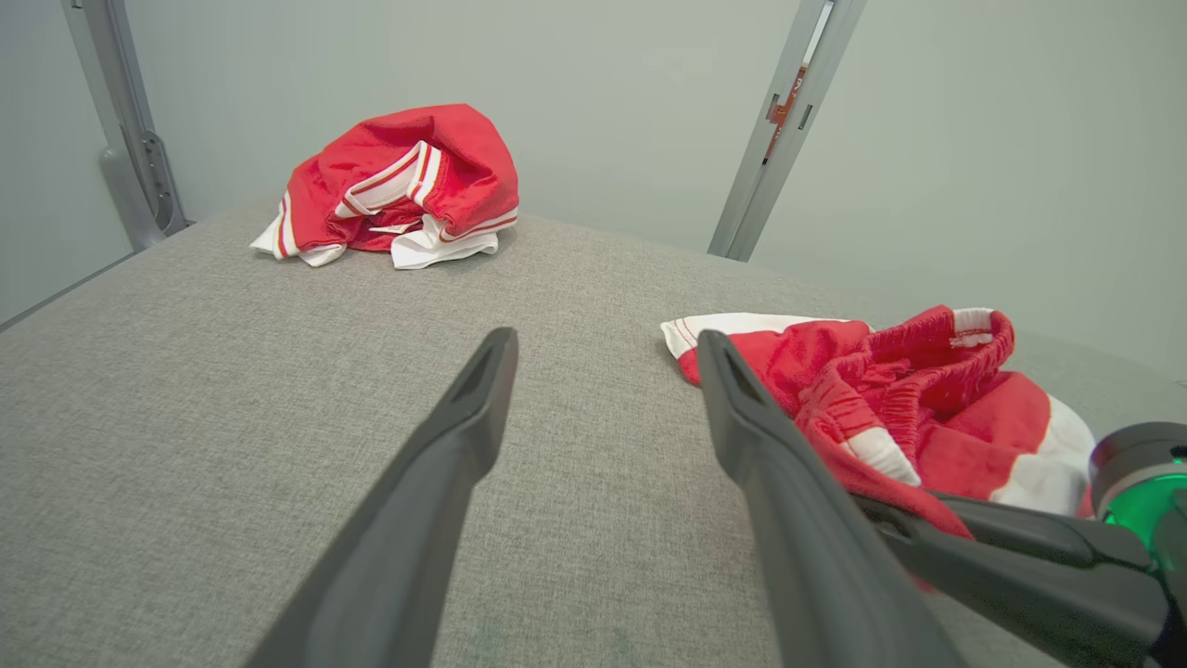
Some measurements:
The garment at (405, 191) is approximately 0.179 m in width.
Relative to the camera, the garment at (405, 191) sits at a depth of 0.348 m.
